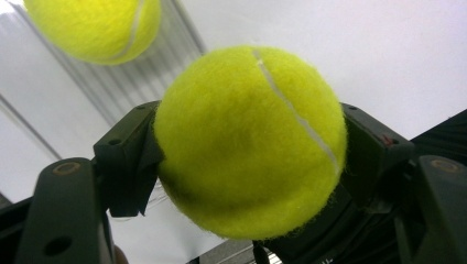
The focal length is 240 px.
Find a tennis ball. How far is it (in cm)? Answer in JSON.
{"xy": [250, 133], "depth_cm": 6.8}
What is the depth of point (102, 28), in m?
0.119
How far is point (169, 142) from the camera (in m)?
0.077
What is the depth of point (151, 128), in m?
0.088
